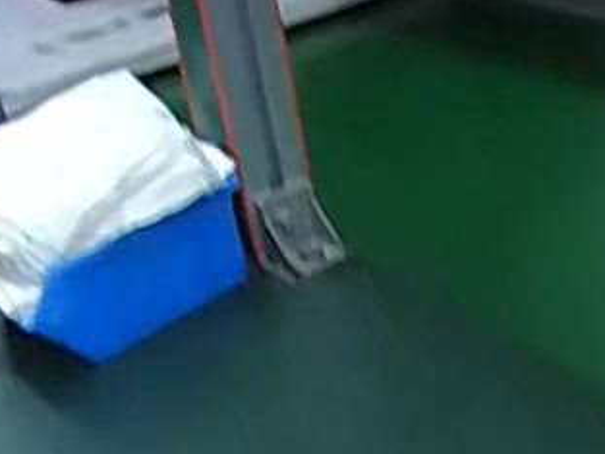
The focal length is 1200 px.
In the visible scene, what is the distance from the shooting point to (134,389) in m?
0.637

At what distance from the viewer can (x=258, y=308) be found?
66.7 centimetres

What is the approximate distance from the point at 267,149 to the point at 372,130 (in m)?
0.671

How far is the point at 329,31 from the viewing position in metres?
1.218

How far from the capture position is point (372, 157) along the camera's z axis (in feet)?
4.528

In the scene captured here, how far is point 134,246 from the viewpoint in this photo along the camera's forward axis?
2.039 feet

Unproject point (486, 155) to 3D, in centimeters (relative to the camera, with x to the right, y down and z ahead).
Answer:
(22.0, -8.6, 143.8)

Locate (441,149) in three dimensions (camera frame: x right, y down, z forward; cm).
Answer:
(16.3, -9.1, 140.9)

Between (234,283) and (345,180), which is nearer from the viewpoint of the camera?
(234,283)

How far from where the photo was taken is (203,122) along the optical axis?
70.1 centimetres

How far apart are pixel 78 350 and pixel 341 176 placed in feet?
2.515

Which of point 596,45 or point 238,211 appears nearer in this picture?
point 238,211

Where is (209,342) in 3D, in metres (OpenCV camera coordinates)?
(-0.047, 0.061, 0.653)

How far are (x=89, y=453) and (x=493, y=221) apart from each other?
3.218ft

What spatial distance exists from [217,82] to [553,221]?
91.8 cm

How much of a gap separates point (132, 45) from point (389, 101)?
0.335 meters

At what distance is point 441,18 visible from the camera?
1269 mm

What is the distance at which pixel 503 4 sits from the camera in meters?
1.293

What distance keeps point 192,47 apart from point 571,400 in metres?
0.304

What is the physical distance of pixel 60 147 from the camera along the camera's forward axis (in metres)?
0.672

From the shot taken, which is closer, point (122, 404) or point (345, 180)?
point (122, 404)
